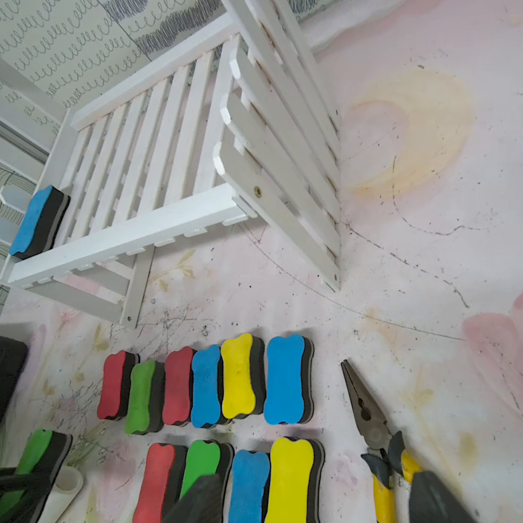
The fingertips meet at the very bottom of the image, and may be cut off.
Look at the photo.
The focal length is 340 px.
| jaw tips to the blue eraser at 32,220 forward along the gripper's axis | 25.4cm |
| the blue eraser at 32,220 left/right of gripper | left |
